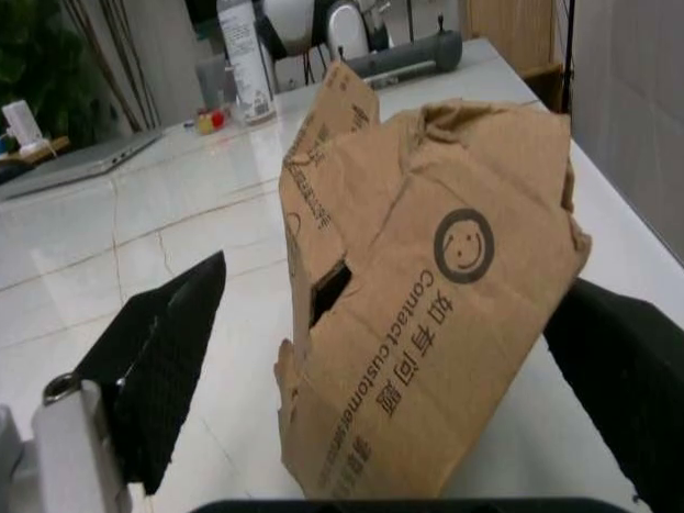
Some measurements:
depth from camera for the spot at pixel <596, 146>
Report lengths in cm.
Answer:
Roughly 148.0 cm from the viewpoint.
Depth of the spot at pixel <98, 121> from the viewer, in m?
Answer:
Looks like 2.733 m.
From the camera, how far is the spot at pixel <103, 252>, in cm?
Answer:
It's 35.1 cm away.
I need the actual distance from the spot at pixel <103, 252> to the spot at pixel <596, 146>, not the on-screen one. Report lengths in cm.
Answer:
About 175.2 cm, straight-line.
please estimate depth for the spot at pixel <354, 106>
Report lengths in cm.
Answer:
Somewhere near 22.5 cm.
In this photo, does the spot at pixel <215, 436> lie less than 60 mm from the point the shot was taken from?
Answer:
No.
